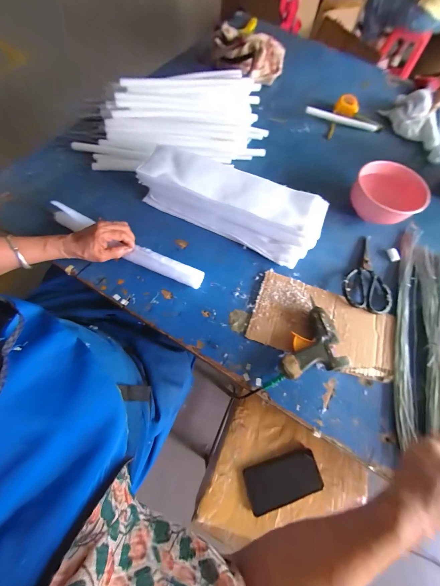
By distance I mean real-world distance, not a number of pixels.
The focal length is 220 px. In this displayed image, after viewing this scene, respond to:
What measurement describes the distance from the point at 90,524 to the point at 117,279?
34.7cm

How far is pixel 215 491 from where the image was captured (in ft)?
1.575

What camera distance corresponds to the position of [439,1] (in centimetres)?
145.2

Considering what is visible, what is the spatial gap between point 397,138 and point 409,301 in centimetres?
53.9

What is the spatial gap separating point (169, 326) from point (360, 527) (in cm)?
34.4

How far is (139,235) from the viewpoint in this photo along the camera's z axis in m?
0.470

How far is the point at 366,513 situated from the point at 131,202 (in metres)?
0.625

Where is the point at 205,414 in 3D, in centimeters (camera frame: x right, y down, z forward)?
(-6.4, 53.7, 96.5)

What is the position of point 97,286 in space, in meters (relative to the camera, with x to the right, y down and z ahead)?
(-0.234, -0.012, 0.418)

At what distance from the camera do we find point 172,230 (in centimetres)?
48.4

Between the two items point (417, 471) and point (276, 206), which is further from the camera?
point (276, 206)

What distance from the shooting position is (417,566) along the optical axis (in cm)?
81.7

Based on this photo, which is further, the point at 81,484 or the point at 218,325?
the point at 218,325

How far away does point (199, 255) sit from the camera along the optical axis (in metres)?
0.464

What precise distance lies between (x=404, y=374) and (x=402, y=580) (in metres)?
1.086

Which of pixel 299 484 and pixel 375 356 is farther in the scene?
pixel 299 484

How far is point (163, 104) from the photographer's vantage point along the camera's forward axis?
1.773ft

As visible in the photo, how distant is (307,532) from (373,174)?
659mm

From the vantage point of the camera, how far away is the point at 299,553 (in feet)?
0.755

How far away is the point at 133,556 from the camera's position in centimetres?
17.1

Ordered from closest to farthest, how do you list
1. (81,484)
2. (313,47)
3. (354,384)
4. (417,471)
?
(81,484)
(417,471)
(354,384)
(313,47)

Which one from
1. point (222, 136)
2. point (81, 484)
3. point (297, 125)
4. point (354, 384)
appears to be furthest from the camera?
point (297, 125)

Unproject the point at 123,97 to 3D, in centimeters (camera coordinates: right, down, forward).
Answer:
(-22.7, -46.1, 51.5)
